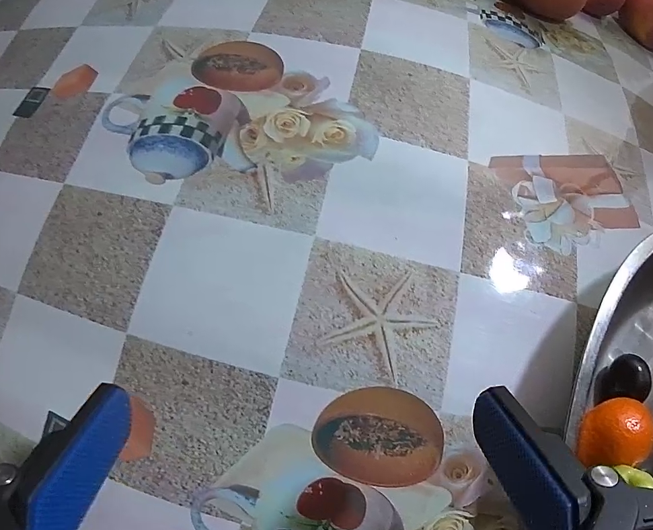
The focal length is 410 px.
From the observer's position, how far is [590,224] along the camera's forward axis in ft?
0.641

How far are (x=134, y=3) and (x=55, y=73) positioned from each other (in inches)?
3.11

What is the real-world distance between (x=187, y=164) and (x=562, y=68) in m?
0.260

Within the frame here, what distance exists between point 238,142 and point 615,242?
0.213 meters

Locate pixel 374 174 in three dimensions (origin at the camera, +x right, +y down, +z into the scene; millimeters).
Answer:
(23, -43, 194)

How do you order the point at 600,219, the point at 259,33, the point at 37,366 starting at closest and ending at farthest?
1. the point at 37,366
2. the point at 600,219
3. the point at 259,33

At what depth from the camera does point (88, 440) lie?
0.077m

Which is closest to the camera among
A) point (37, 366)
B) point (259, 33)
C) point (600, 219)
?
point (37, 366)

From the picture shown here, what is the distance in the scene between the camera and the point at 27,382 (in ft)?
0.479

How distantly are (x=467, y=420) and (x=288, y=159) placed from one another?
0.144m

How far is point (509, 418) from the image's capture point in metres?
0.091

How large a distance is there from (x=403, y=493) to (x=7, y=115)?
30.7 centimetres

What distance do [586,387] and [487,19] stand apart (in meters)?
0.253

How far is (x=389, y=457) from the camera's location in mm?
152

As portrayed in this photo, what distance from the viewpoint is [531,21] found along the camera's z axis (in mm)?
254

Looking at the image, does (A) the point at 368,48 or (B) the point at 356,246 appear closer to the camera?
(B) the point at 356,246

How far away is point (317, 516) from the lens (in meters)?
0.141

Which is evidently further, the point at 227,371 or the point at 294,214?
the point at 294,214

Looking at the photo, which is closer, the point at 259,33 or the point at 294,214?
the point at 294,214

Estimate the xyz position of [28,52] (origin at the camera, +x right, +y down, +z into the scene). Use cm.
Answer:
(-21.5, -15.8, 21.4)

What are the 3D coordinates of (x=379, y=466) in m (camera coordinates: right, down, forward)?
(0.022, 0.080, 0.150)

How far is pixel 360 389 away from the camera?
160 millimetres

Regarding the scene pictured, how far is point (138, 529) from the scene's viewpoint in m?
0.131
